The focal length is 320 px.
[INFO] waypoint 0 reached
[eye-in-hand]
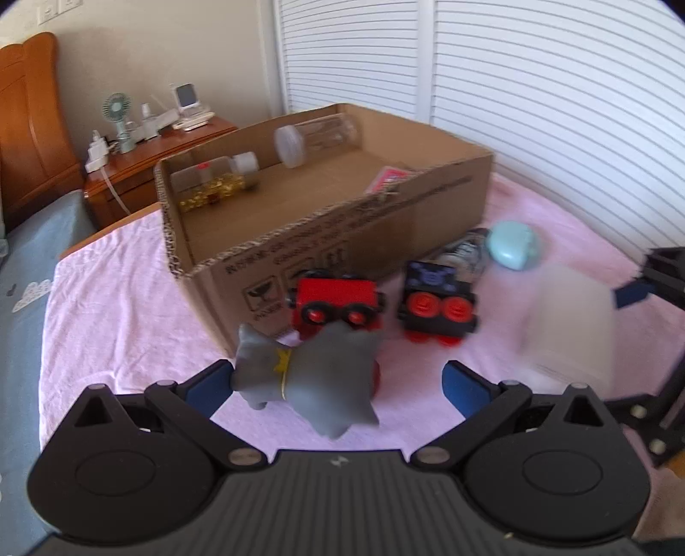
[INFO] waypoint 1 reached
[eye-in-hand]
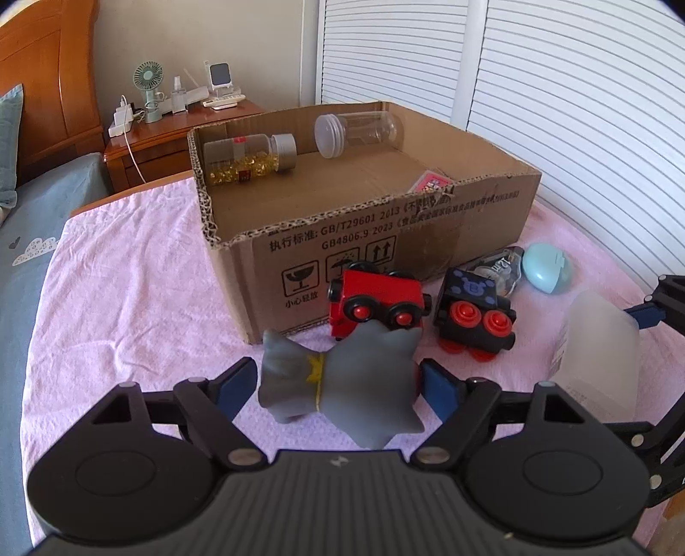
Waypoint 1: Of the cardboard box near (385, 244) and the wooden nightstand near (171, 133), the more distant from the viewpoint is the wooden nightstand.
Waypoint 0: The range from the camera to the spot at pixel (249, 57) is 1.000m.
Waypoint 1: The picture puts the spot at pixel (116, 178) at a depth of 0.669m.
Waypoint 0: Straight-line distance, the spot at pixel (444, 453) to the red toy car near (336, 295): 0.118m.
